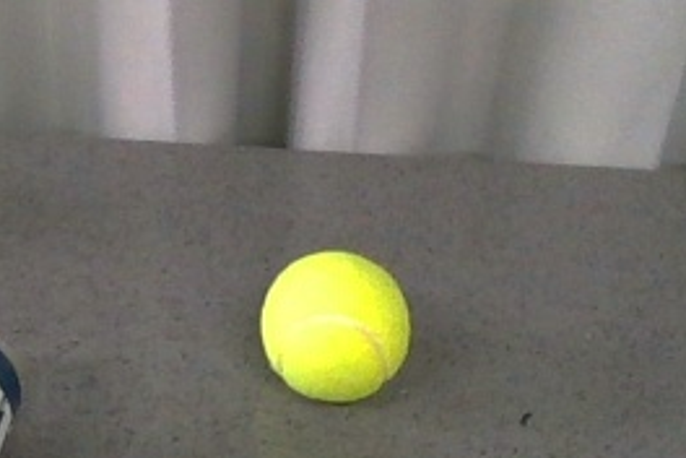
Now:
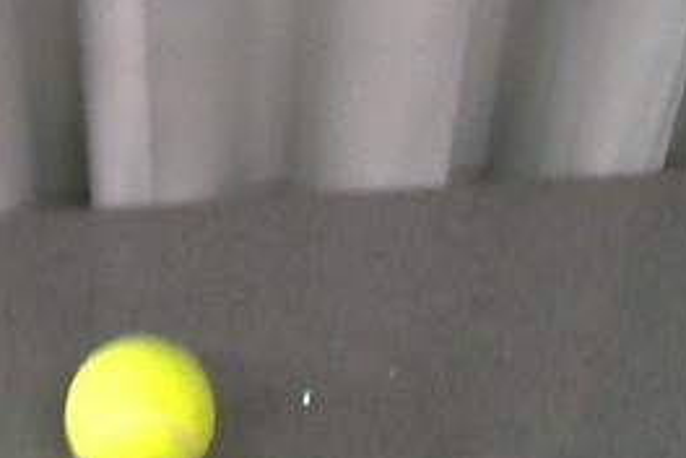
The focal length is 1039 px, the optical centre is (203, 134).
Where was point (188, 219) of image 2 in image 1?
[387, 170]
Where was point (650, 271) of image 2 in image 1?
out of view
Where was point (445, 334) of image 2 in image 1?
[649, 306]
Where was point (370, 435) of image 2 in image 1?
[563, 387]
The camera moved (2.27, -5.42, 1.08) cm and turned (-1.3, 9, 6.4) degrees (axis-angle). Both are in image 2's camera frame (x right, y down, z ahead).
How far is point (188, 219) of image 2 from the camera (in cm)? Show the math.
Match in image 1: (387, 170)
Lens distortion: small
Corrected for the turn = (387, 170) rotated by (1.3, -9, -6.4) degrees = (224, 135)
Shift in y = 135 - 219 = -84 px
Pixels from centre = 135 - 134 = 1 px
Depth = (focal length × move down - pixels from centre × move ahead) / shift = (1039 × (-5.42) - 1 × 1.08) / (-84) = (-5631.38 - 1.08) / (-84) = -5632.46 / (-84) = 67.1 cm
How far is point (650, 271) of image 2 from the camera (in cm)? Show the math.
Match in image 1: out of view, so can't triangulate
Estimated depth ≈ 62.2 cm
